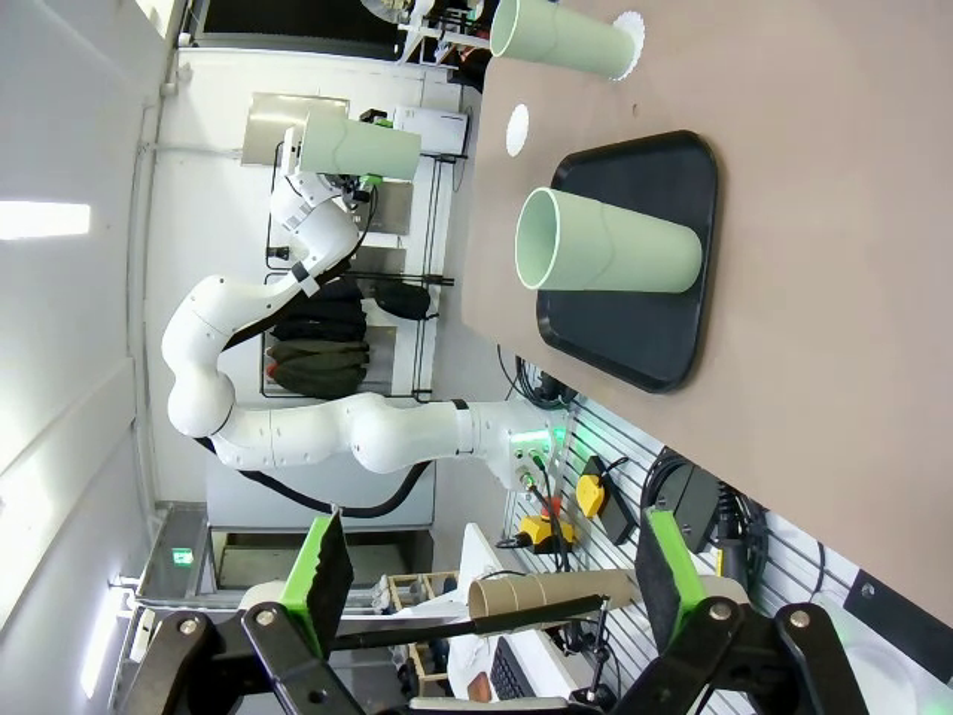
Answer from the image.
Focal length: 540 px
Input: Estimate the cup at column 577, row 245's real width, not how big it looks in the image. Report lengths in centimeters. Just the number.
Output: 7.2
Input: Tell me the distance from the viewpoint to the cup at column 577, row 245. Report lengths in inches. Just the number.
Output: 16.3
